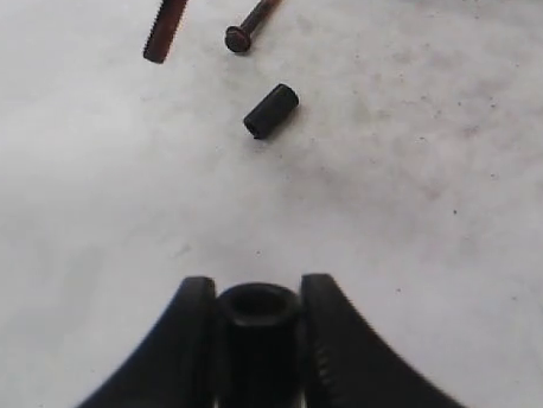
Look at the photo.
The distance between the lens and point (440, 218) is 30.0 cm.
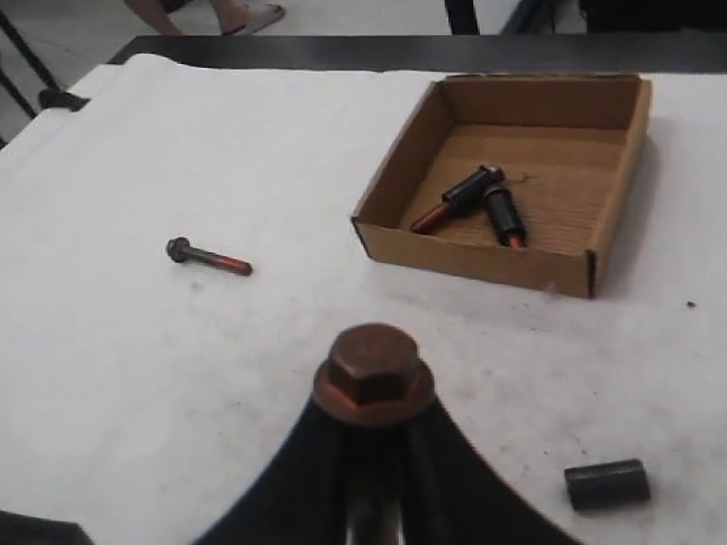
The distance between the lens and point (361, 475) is 11.0 cm.
